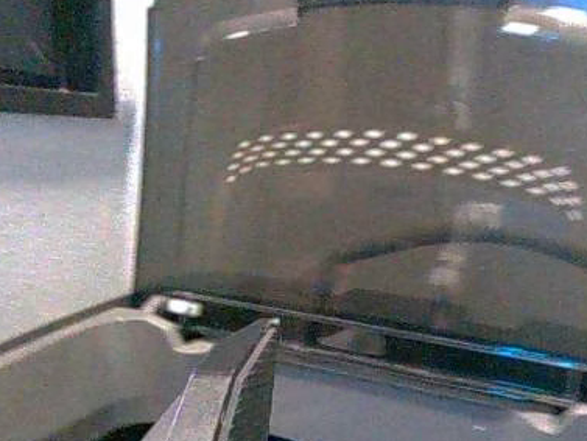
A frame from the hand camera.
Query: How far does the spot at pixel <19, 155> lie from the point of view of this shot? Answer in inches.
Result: From the lens, the spot at pixel <19, 155> is about 24.8 inches away.
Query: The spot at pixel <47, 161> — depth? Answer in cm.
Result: Looking through the camera, the spot at pixel <47, 161> is about 65.6 centimeters away.
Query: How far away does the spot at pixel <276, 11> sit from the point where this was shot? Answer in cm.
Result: The z-distance from the camera to the spot at pixel <276, 11> is 46.0 centimeters.
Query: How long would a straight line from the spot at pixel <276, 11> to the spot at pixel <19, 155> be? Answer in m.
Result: The actual distance between the spot at pixel <276, 11> and the spot at pixel <19, 155> is close to 0.309 meters.
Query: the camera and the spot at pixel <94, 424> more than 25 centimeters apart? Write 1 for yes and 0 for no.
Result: 1
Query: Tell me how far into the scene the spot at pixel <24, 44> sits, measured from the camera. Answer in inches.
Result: The spot at pixel <24, 44> appears at a camera distance of 25.2 inches.
